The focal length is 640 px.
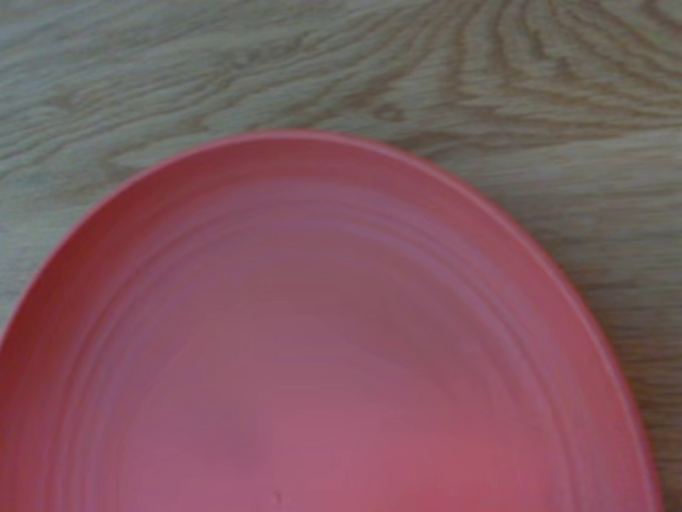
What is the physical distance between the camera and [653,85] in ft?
0.608

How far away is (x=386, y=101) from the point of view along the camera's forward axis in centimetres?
21.9

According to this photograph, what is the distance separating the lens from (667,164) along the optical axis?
0.180 metres

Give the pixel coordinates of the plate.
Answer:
(310, 341)

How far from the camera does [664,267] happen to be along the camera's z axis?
6.97 inches

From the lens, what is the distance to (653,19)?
0.619 ft

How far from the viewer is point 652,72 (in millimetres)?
186
